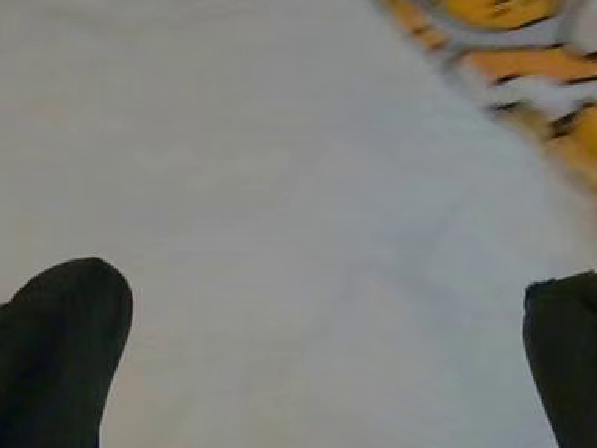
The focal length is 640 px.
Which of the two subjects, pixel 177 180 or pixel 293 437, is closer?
pixel 293 437

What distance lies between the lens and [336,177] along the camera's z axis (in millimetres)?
418

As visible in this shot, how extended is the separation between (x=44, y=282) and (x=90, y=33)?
54.4cm

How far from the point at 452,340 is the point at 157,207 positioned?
0.194m

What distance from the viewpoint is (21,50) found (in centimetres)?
55.7

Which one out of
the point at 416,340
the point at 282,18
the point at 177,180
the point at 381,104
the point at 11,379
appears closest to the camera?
the point at 11,379

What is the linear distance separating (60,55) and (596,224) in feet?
1.444

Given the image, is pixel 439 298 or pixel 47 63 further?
pixel 47 63

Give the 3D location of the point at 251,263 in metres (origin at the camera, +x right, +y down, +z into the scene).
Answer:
(-0.027, 0.023, 0.362)

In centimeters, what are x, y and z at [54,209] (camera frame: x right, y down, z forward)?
(-15.4, -0.9, 39.7)

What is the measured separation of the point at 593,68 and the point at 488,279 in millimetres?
234

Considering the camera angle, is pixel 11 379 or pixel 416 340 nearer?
pixel 11 379

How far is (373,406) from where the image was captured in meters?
0.298

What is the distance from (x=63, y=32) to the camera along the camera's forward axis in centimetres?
58.2

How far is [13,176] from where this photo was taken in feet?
1.391

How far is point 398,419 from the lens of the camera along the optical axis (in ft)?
0.964

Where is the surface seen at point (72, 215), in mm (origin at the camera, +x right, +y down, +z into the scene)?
(-140, -5, 393)

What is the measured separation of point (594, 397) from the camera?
0.265 ft

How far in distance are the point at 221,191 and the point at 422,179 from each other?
129mm

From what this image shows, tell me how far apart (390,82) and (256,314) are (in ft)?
0.816

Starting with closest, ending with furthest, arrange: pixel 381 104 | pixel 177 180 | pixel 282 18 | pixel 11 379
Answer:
pixel 11 379, pixel 177 180, pixel 381 104, pixel 282 18

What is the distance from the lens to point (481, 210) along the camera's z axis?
39.2 centimetres

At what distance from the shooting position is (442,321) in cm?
33.2
